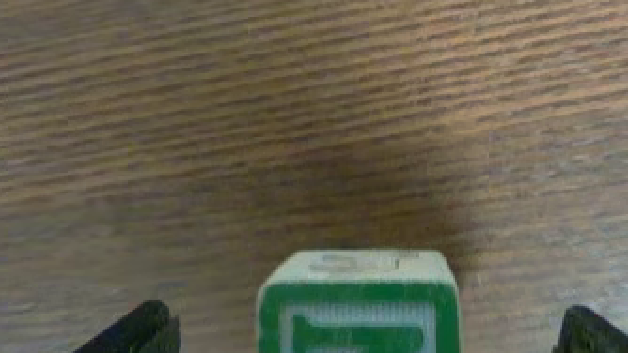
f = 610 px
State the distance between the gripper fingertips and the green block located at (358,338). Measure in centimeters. approx. 0.8 cm
